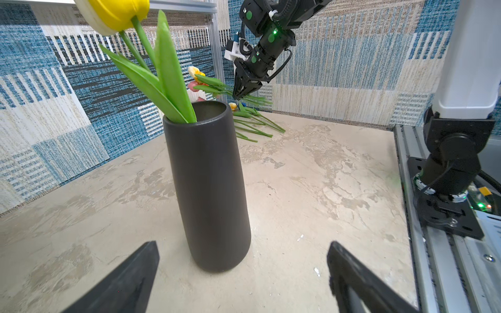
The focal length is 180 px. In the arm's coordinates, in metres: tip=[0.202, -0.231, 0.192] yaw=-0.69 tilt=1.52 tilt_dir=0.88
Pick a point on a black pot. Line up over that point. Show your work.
Black pot: pixel (202, 147)
Spot straight below the gripper: below the picture
Gap right in the picture: about -0.033 m
Gap up in the picture: about 0.090 m
Picture right, in the arm's axes = (cos(yaw), sin(yaw)) = (cos(-0.69), sin(-0.69)) = (0.771, -0.637)
Picture up, in the arm's axes = (-sin(yaw), cos(yaw)) = (0.637, 0.771)
Move = gap right * picture right + gap up * picture up = -0.033 * (0.771, -0.637) + 0.090 * (0.637, 0.771) = (0.032, 0.090) m
New position = tip + move = (0.202, -0.231) + (0.032, 0.090) = (0.234, -0.141) m
Distance to move = sqrt(0.032^2 + 0.090^2) = 0.096 m
Lined up before the move (within 0.02 m)? 0.096 >= 0.02, so no
